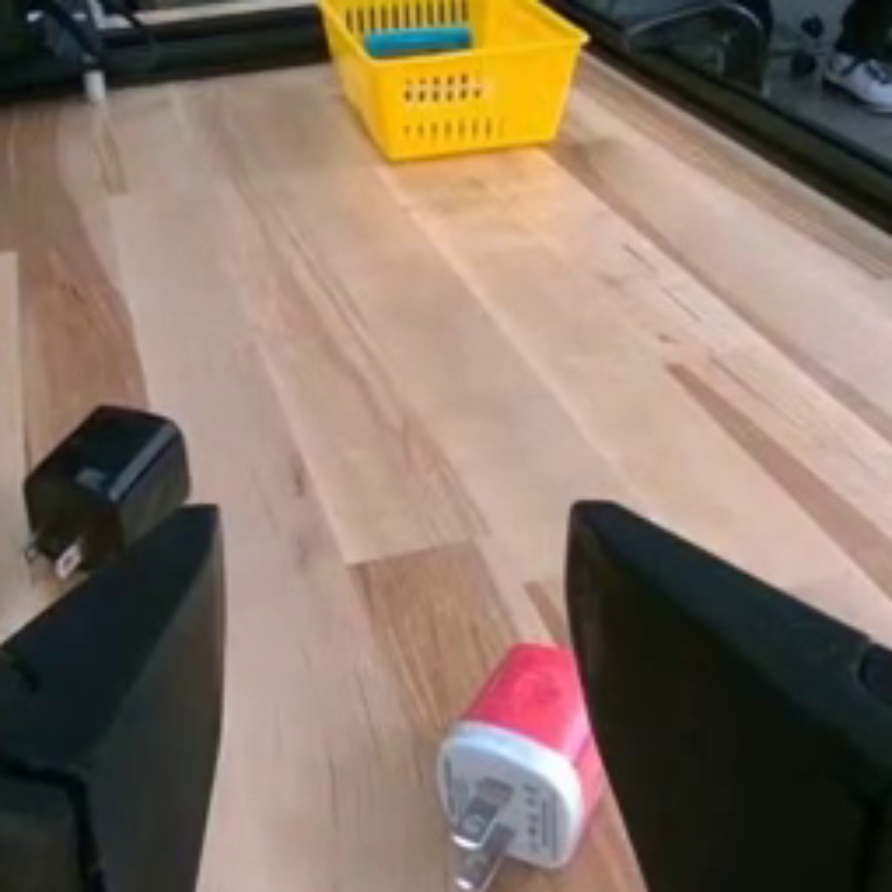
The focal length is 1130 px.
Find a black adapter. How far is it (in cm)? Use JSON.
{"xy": [99, 487], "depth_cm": 30.9}
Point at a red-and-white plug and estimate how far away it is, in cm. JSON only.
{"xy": [515, 760], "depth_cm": 22.0}
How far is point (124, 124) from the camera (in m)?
0.69
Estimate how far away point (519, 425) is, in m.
0.38
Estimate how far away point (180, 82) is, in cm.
76.8
